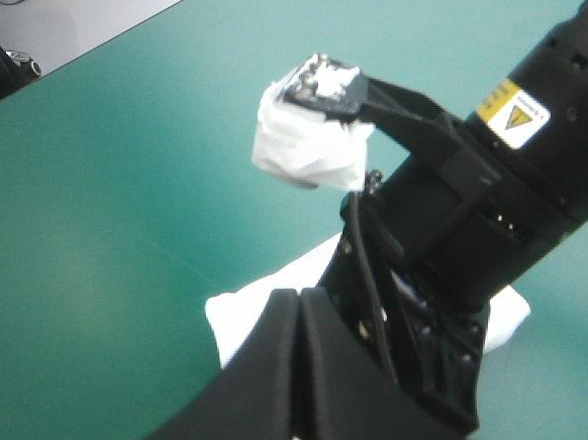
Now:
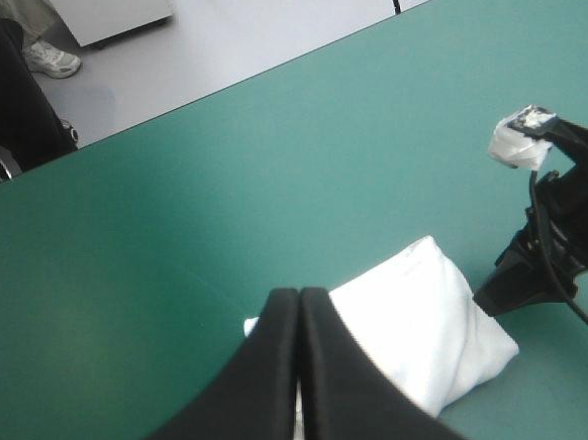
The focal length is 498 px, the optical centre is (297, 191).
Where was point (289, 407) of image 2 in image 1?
on the gripper
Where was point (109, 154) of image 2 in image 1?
[39, 101]
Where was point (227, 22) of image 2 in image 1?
out of view
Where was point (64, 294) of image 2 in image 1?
[5, 272]
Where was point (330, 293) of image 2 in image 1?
[309, 252]
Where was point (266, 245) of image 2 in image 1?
[231, 200]
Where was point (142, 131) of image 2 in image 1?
[76, 69]
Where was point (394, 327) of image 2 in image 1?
hidden
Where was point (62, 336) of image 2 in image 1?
[8, 321]
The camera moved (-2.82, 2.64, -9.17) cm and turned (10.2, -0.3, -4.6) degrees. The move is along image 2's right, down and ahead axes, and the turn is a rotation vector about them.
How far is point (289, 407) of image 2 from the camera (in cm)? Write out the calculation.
Match in image 1: it moves with the camera, so can't triangulate
Depth: about 7.3 cm
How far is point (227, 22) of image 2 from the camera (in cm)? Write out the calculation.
Match in image 1: out of view, so can't triangulate
Depth: about 204.3 cm
